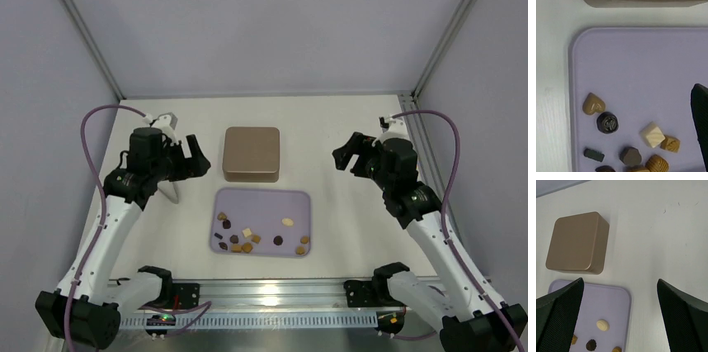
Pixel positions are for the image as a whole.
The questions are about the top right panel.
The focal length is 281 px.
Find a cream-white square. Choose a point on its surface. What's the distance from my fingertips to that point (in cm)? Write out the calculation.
Where the fingertips would meet: pixel (611, 91), depth ≈ 14.9 cm
Cream-white square: pixel (652, 134), depth ≈ 38.5 cm
Ahead = object depth − fingertip depth = 38.5 − 14.9 = 23.6 cm
Right of the fingertips ≈ 5.1 cm
Down from the fingertips ≈ 8.8 cm
Straight-line distance = √(ahead² + right² + down²) = √(23.6² + 5.1² + 8.8²) = 25.7 cm
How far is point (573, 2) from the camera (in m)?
0.36
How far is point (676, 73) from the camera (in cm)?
41.4
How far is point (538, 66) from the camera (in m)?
0.34
